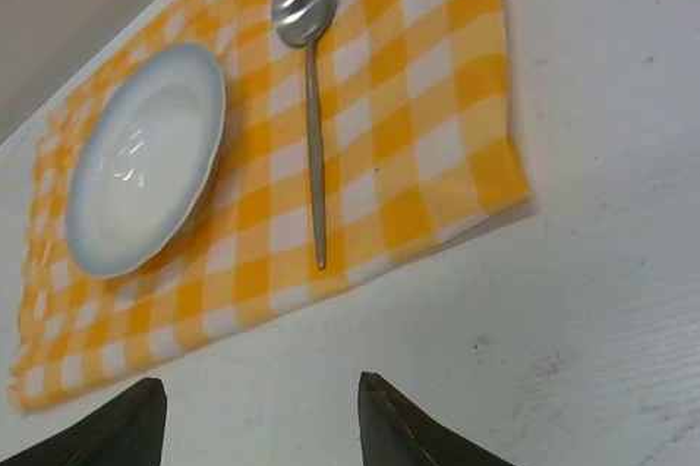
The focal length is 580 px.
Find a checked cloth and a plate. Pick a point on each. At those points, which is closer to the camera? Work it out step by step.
Checked cloth: at (425, 119), depth ≈ 27.8 cm
Plate: at (147, 156), depth ≈ 45.0 cm
Comparison: 27.8 < 45.0
Closer: checked cloth
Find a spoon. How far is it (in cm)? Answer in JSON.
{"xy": [309, 90], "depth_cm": 35.1}
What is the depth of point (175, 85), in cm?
42.3
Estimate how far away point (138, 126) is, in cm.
45.5
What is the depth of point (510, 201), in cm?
24.3
